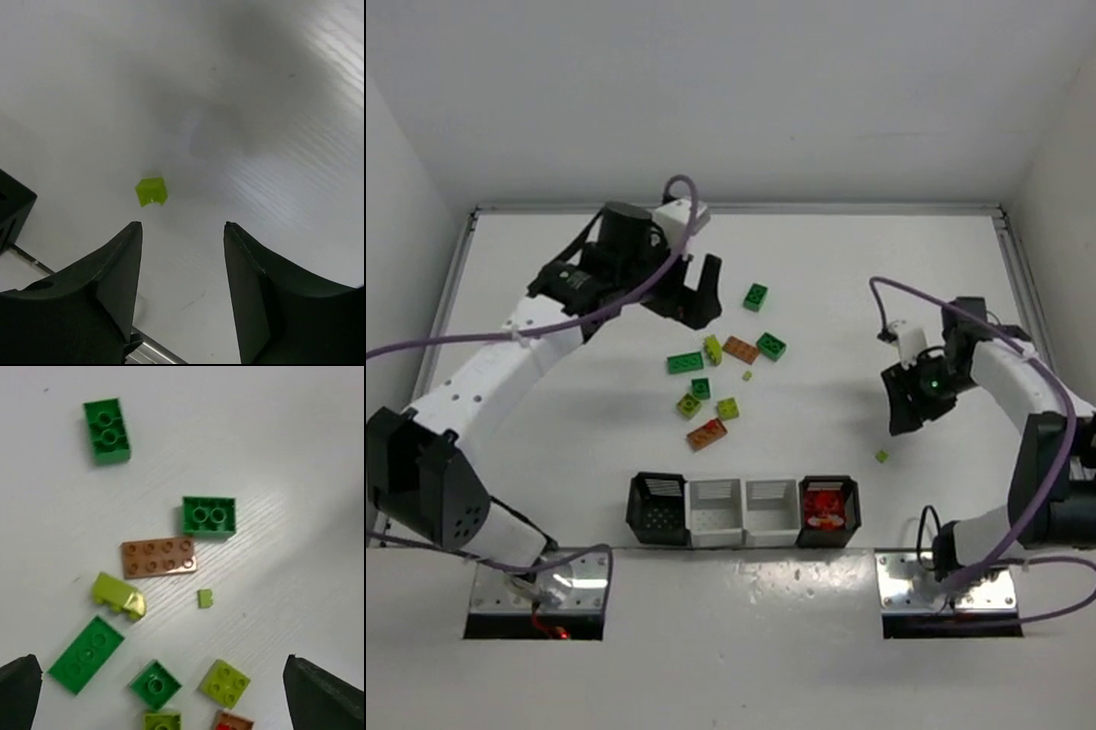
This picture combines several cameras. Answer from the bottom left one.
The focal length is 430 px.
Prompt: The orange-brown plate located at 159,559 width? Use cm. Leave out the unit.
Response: 3.1

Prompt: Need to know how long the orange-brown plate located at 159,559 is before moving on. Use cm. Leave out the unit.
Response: 6.3

